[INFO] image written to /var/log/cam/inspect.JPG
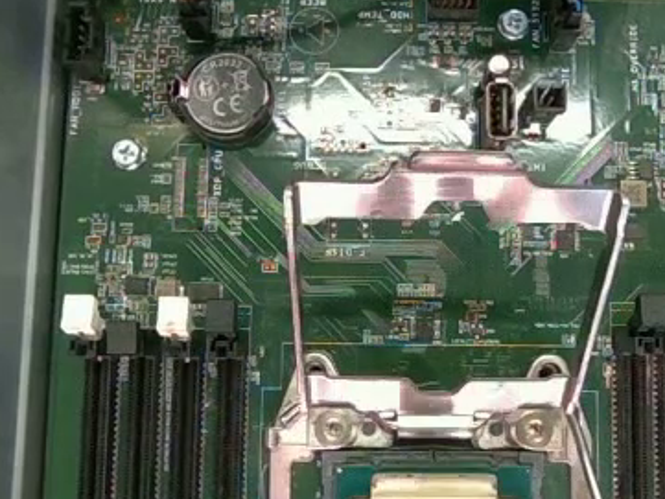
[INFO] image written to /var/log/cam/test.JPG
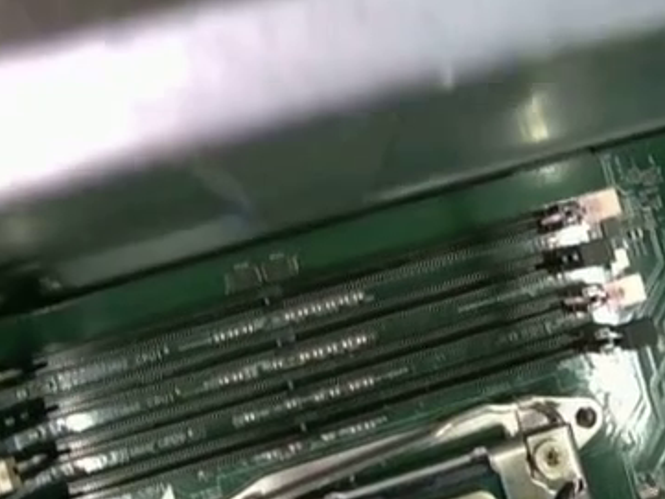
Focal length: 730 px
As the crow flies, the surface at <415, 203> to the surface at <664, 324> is 70 mm.
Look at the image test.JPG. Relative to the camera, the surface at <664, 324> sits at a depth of 177 mm.
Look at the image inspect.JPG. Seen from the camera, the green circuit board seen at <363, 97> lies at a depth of 183 mm.
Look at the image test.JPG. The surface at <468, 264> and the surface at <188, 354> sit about 70 mm from each other.
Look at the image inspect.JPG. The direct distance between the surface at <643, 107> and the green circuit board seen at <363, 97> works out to 71 mm.
